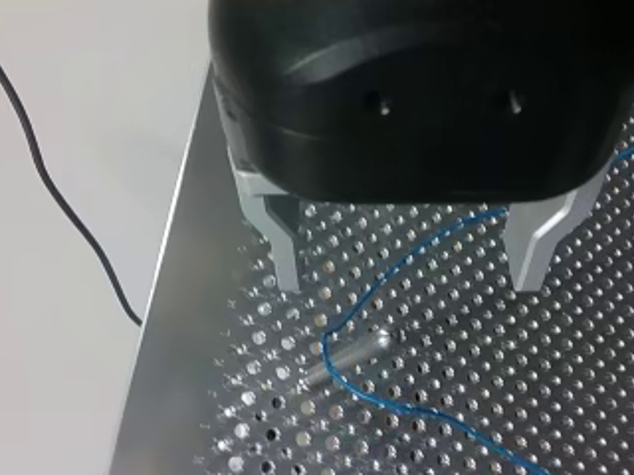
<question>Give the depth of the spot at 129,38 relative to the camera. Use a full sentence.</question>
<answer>From the lens, the spot at 129,38 is about 47.0 cm away.</answer>
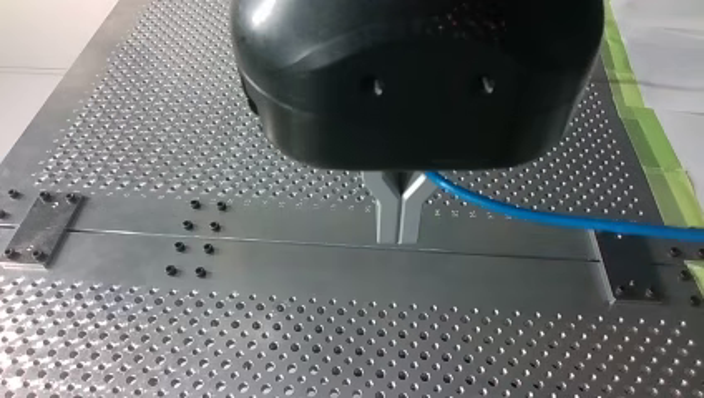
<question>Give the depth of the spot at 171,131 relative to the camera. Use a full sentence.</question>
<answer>From the lens, the spot at 171,131 is about 65.9 cm away.</answer>
